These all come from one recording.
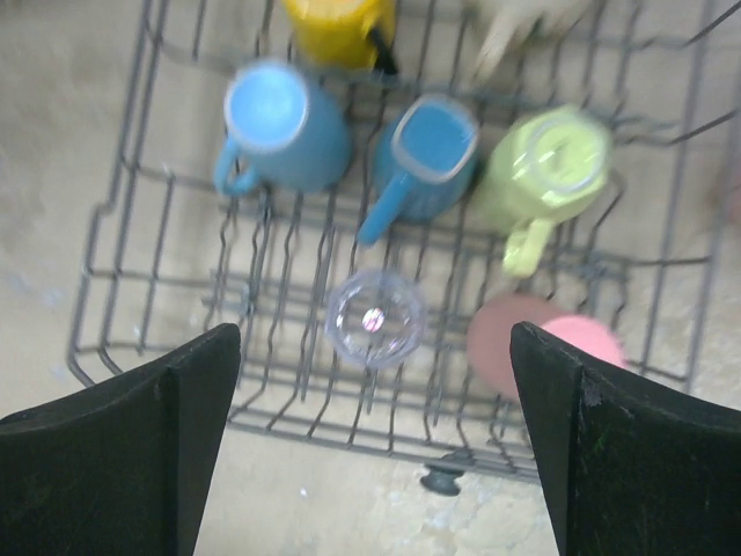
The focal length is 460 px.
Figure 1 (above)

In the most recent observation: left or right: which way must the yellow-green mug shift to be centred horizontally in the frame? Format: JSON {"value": "left"}
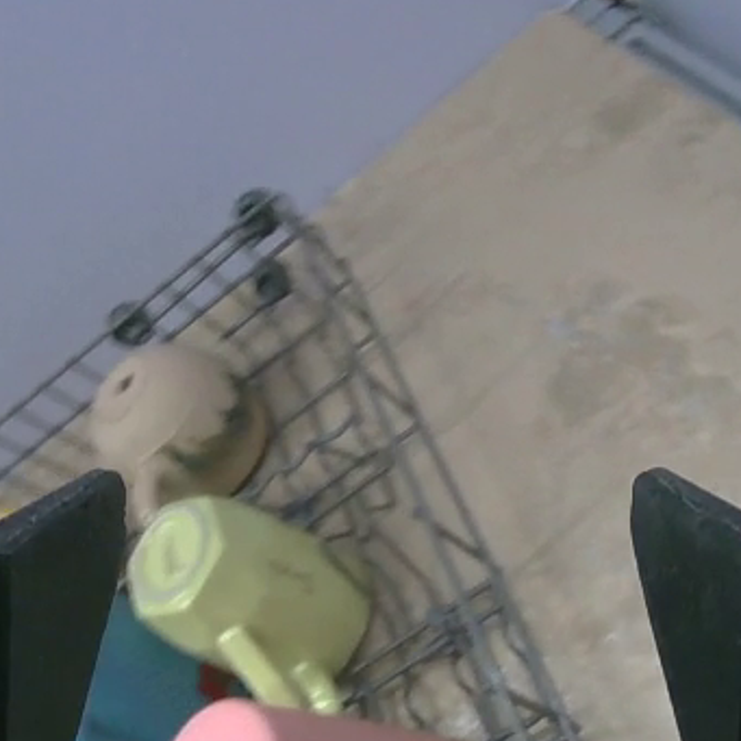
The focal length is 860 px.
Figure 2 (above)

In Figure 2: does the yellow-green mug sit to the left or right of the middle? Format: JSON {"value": "left"}
